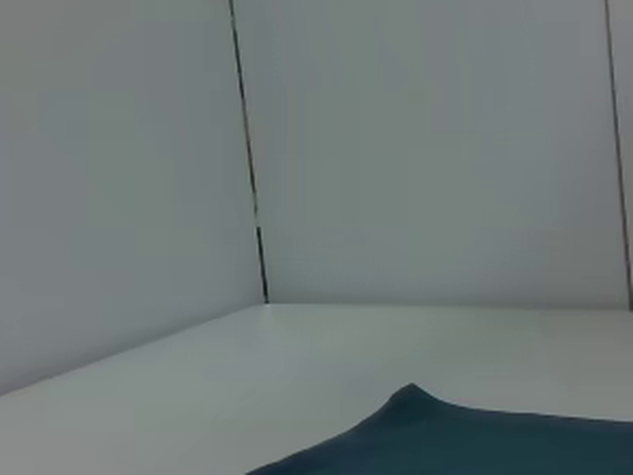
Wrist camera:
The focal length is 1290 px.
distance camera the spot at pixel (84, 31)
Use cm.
The spot at pixel (84, 31) sits about 114.7 cm away.
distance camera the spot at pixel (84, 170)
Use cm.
The spot at pixel (84, 170) sits about 114.6 cm away.
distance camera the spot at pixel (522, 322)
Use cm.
The spot at pixel (522, 322) sits about 109.3 cm away.
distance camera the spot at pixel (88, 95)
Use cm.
The spot at pixel (88, 95) sits about 115.1 cm away.
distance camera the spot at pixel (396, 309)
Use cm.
The spot at pixel (396, 309) sits about 121.1 cm away.
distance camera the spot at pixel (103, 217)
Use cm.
The spot at pixel (103, 217) sits about 116.4 cm away.
